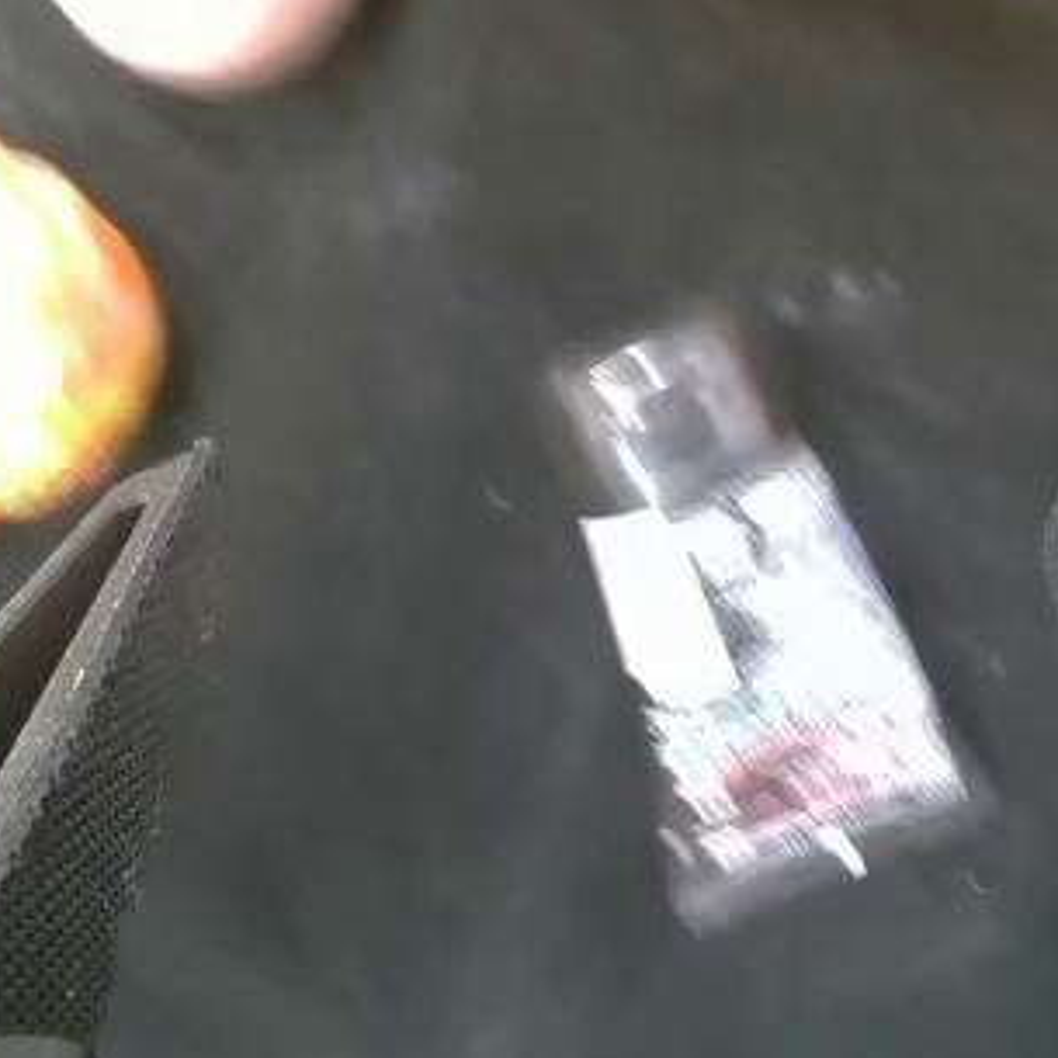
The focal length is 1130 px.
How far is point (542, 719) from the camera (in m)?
0.259
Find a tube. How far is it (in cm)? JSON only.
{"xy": [771, 664], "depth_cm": 22.6}
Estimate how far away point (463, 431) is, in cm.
25.6
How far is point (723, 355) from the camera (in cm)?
21.1
